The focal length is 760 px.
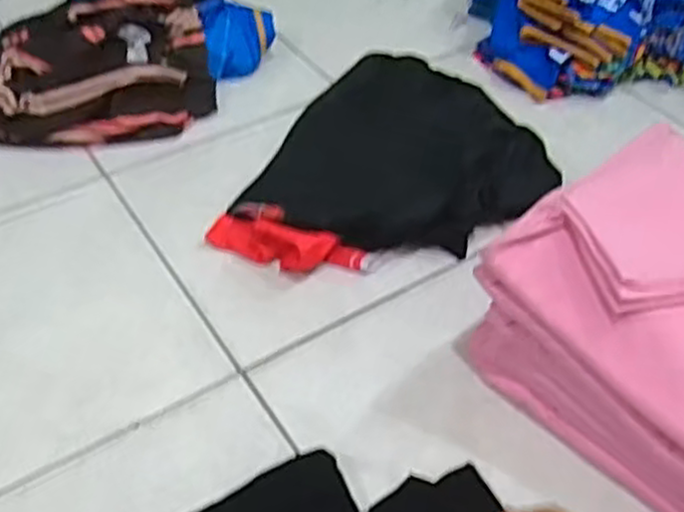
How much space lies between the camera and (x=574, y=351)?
717 mm

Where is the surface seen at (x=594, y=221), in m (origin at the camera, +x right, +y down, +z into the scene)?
(0.265, -0.037, 0.785)

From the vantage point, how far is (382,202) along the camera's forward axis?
999mm

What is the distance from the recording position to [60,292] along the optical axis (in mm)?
938

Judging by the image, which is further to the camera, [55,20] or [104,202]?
[55,20]

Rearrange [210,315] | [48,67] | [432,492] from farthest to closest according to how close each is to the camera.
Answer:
[48,67] > [210,315] > [432,492]

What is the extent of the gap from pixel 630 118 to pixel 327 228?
58.0 centimetres

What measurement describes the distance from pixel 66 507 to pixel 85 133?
0.60 m

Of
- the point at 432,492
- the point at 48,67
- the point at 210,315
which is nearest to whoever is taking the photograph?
the point at 432,492

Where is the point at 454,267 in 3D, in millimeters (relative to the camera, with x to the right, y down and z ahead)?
(141, 15, 941)

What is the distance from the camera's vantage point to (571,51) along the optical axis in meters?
1.24

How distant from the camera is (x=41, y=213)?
3.360 ft

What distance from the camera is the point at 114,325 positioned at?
90.0 centimetres

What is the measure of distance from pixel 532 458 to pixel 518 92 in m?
0.71

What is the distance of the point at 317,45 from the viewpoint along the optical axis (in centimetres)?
137.7

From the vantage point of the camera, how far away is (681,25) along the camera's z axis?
4.089ft

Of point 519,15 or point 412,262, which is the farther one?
point 519,15

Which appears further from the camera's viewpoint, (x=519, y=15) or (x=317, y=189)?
(x=519, y=15)

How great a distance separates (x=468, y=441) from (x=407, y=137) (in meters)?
0.47

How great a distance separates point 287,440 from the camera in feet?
2.53

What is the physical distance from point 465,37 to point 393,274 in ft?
2.16

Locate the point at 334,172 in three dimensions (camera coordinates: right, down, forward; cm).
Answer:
(-1.1, -11.5, 103.3)

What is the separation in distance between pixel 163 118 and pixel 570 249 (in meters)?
0.69
